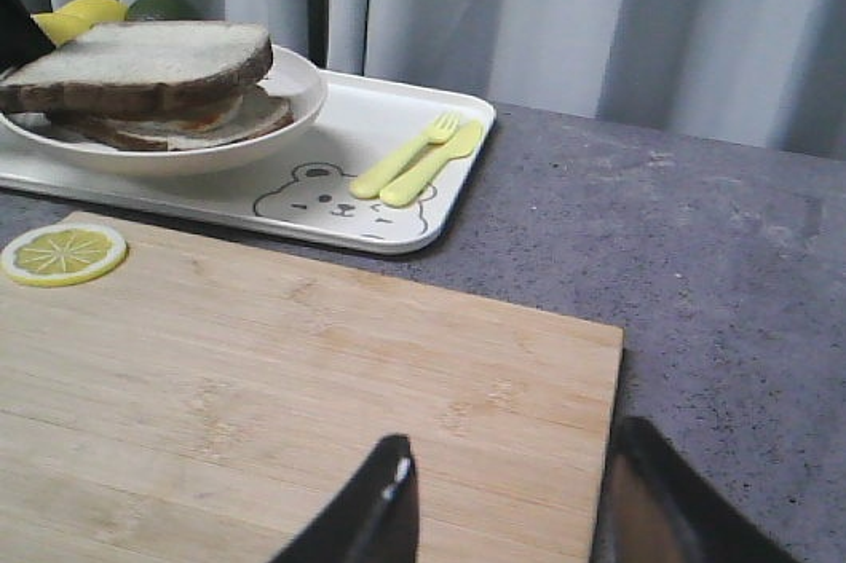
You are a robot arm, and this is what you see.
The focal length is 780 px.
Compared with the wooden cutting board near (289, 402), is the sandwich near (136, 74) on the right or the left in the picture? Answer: Left.
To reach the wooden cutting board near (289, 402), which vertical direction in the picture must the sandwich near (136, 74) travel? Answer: Down.
